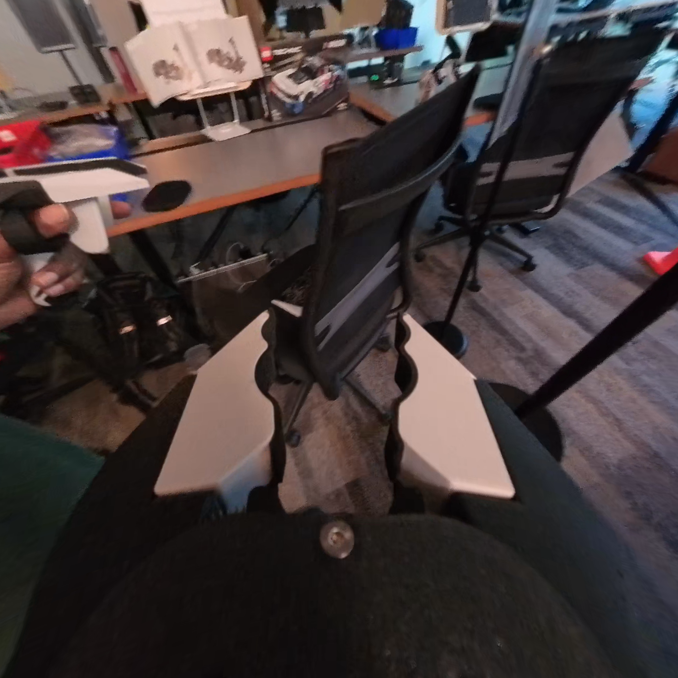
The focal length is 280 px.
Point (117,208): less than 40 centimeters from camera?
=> Yep
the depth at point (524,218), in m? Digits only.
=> 1.413
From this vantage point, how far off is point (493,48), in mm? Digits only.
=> 3212
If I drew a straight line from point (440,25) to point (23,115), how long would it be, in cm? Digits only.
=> 258.2
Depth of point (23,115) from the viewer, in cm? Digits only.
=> 184.7
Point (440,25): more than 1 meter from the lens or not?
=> Yep
